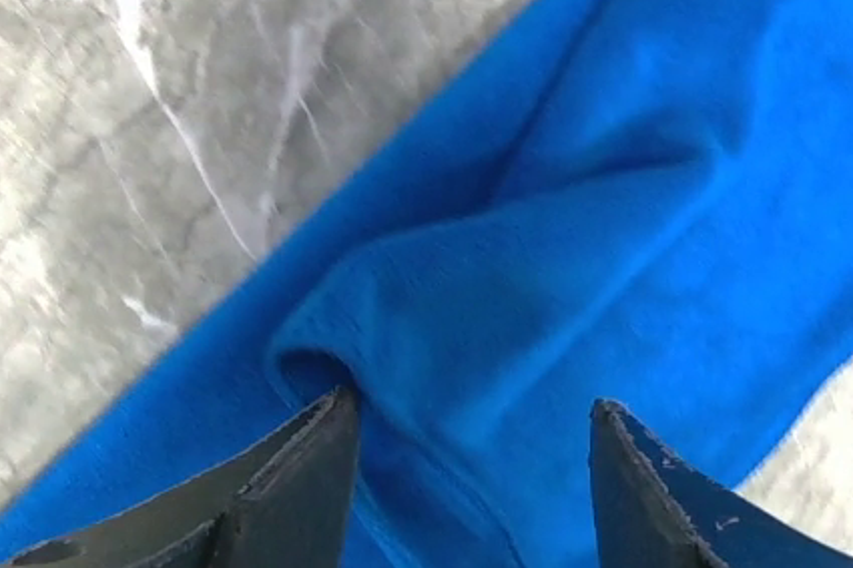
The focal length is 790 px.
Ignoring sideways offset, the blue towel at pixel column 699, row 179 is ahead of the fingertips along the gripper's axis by 61mm.
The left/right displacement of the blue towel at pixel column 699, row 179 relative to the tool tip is 51mm right.
